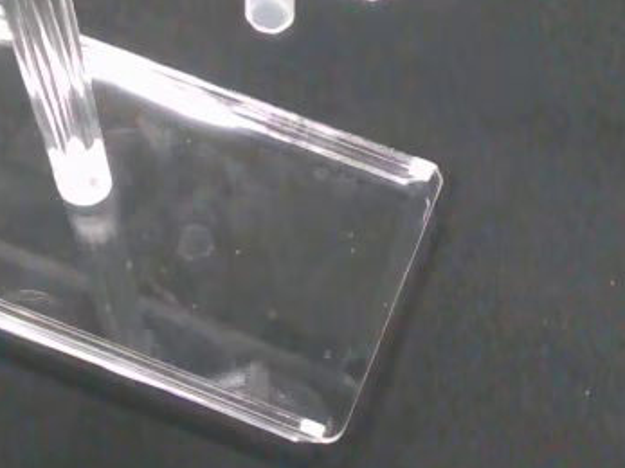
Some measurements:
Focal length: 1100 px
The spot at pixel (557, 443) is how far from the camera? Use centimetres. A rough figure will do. 31 centimetres
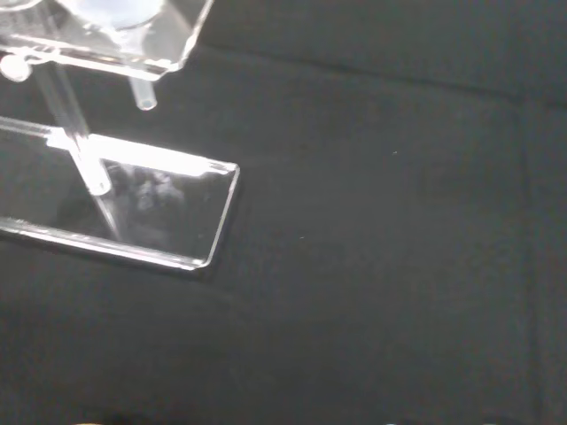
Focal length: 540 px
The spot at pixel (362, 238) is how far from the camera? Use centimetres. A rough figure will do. 41 centimetres
